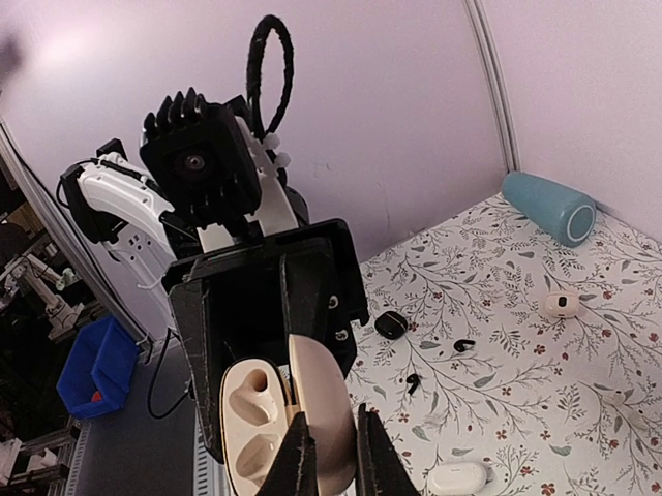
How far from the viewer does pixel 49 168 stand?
0.561 m

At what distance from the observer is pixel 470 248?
65.0 cm

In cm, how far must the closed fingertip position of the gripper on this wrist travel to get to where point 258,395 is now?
2.9

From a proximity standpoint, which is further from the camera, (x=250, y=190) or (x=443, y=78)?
(x=443, y=78)

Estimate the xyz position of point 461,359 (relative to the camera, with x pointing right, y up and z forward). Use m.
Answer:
(0.185, -0.162, 0.465)

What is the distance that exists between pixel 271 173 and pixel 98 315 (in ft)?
4.158

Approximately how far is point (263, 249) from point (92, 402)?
739mm

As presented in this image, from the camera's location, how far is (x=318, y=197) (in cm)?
74.3

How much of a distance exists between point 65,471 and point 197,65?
89.3 cm

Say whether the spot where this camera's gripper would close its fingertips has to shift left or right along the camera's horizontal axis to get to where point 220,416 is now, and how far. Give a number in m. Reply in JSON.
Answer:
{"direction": "left", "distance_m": 0.038}

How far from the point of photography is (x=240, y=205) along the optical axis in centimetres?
13.8

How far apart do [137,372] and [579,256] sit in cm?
96.8

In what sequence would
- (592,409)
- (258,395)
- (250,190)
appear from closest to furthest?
(258,395) < (250,190) < (592,409)

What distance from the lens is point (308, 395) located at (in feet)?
0.302

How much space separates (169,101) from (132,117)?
0.592 m

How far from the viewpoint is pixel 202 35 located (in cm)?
54.2

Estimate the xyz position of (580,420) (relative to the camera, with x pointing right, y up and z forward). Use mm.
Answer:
(294, -206, 311)

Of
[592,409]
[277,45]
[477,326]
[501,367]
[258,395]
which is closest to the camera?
[258,395]

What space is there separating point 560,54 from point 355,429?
0.697m

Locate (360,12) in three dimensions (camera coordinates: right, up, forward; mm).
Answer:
(55, 456, 587)

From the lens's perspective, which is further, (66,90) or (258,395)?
(66,90)

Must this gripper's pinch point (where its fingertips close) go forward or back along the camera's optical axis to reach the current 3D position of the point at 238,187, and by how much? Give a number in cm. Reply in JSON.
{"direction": "forward", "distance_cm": 3.7}

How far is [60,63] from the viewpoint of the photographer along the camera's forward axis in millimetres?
482

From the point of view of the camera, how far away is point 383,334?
0.554m

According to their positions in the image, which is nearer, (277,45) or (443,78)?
(277,45)

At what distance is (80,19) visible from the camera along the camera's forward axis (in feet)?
1.495

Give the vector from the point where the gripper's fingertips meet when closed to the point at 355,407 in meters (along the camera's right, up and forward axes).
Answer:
(0.031, -0.179, 0.376)
